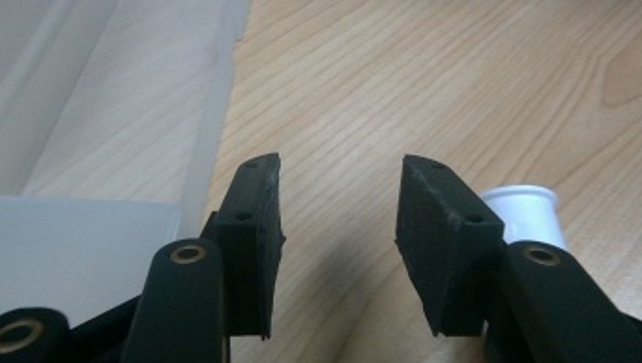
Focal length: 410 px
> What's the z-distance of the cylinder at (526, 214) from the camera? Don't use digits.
Four inches
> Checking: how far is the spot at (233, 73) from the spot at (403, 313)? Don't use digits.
Five inches
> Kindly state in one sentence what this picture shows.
The picture shows an open gripper over a wood-grain surface, with a translucent plastic container on the left and a white, rounded object on the right.
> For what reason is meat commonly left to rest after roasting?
Resting helps the meat retain its juices when it is carved.
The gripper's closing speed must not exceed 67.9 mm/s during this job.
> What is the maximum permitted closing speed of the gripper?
67.9 mm/s
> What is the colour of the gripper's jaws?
Black
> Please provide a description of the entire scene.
The two dark jaws of a gripper are held open above a light surface with a wood-grain pattern. A translucent plastic container stands on the left, and a white, round object with a rim is partly hidden behind the right jaw.
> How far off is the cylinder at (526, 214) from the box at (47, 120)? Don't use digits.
Seven inches
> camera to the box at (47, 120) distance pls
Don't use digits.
Six inches
